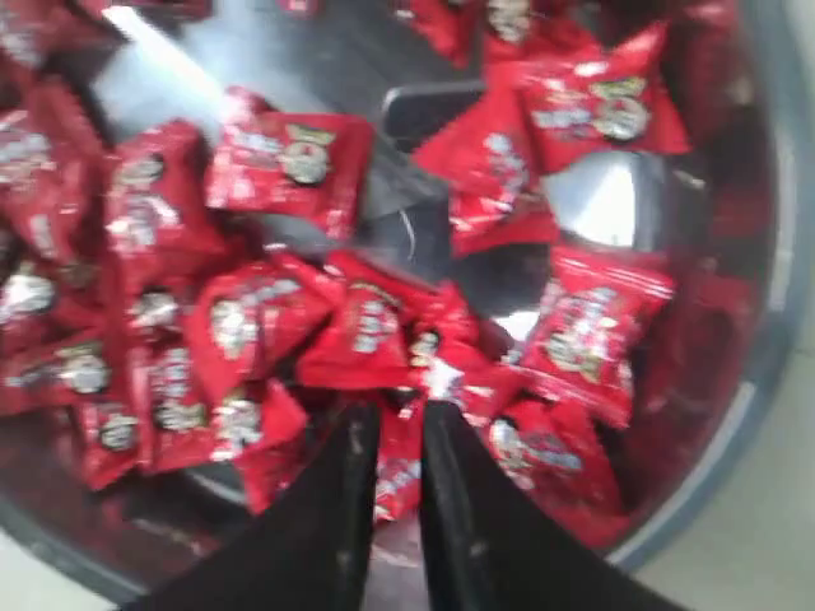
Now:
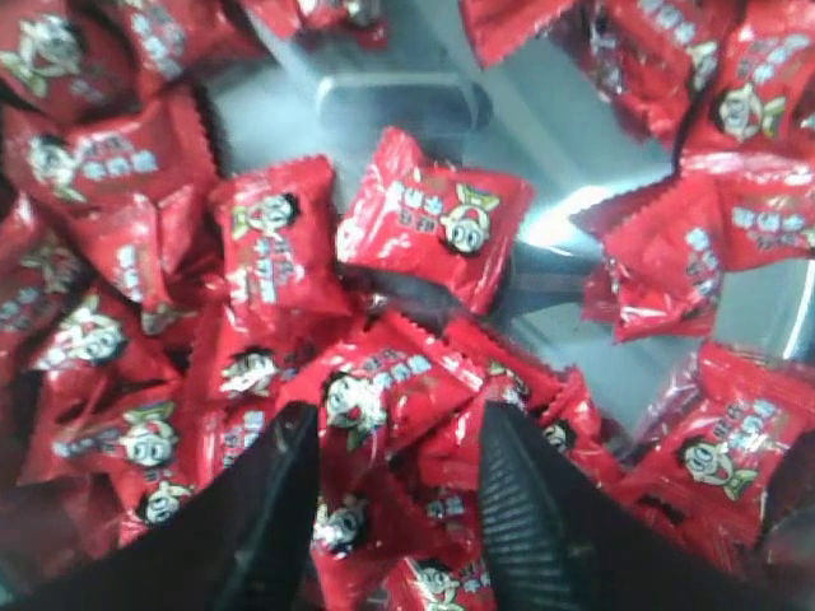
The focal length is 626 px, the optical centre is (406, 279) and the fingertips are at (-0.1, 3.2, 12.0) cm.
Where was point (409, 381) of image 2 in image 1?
[276, 298]
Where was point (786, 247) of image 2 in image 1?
[582, 139]
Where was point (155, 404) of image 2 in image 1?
[84, 342]
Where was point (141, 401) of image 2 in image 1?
[71, 340]
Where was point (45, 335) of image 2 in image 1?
out of view
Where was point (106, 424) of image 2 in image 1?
[45, 360]
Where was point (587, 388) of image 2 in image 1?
[464, 298]
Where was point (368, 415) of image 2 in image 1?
[243, 329]
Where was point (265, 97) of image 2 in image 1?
[129, 73]
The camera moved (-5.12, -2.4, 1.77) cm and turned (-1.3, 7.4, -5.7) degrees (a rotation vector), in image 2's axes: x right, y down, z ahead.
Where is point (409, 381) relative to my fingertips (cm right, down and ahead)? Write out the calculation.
Match in image 1: (276, 298)
Lens distortion: small
Without the rotation = (276, 298) rotated by (1.3, -7.4, 5.7) degrees = (188, 267)
Disparity in x = 188 - 409 = -221 px
Pixels from centre = 188 - 406 = -218 px
Depth = (focal length × move right - pixels from centre × move ahead) / disparity = (626 × (-5.12) - (-218) × 1.77) / (-221) = (-3205.12 - (-385.86)) / (-221) = -2819.26 / (-221) = 12.8 cm
Right of the camera = (x - centre x) × depth / focal length = (409 - 406) × 12.8 / 626 = 0.1 cm
Down from the camera = (y - centre y) × depth / focal length = (381 - 279) × 12.8 / 626 = 2.1 cm
From the fingertips = (right, down, depth) - fingertips = (0.1, 2.1, 12.8) - (-0.1, 3.2, 12.0) = (0.2, -1.1, 0.8) cm
Is that point where the fingertips would close? maybe
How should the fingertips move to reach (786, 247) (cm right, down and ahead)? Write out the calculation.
Match in image 1: (582, 139)
Lens distortion: small
Without the rotation = (582, 139) rotated by (1.3, -7.4, 5.7) degrees = (511, 142)
Disparity in x = 511 - 786 = -275 px
Pixels from centre = 511 - 406 = 105 px
Depth = (focal length × move right - pixels from centre × move ahead) / disparity = (626 × (-5.12) - 105 × 1.77) / (-275) = (-3205.12 - 185.85) / (-275) = -3390.97 / (-275) = 12.3 cm
Right of the camera = (x - centre x) × depth / focal length = (786 - 406) × 12.3 / 626 = 7.5 cm
Down from the camera = (y - centre y) × depth / focal length = (247 - 279) × 12.3 / 626 = -0.6 cm
From the fingertips = (right, down, depth) - fingertips = (7.5, -0.6, 12.3) - (-0.1, 3.2, 12.0) = (7.6, -3.8, 0.3) cm
Is that point where the fingertips would close? no
